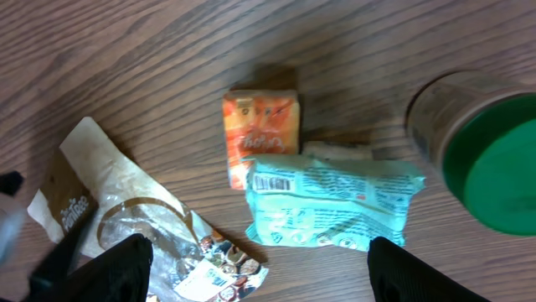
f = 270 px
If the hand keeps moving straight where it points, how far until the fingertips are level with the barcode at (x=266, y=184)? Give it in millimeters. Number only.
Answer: 89
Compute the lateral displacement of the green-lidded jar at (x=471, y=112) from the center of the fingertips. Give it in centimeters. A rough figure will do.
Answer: right 10
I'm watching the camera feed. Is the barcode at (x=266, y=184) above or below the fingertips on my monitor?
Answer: Above.
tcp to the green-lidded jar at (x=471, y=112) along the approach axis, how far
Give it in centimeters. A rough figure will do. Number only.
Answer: 6
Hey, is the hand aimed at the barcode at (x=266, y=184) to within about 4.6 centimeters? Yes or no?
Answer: Yes.
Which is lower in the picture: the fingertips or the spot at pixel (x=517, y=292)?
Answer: The spot at pixel (x=517, y=292).
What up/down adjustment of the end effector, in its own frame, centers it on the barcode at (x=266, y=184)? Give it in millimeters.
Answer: down 28
